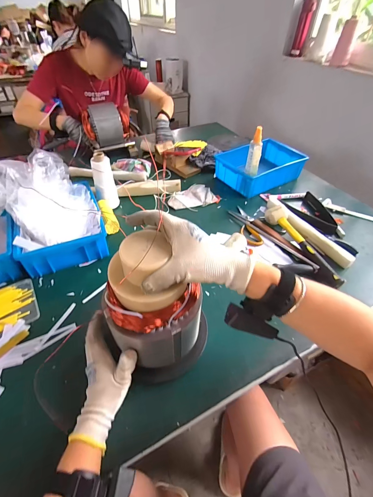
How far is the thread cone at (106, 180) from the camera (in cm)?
74.6
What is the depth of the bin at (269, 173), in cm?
91.2
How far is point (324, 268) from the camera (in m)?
0.62
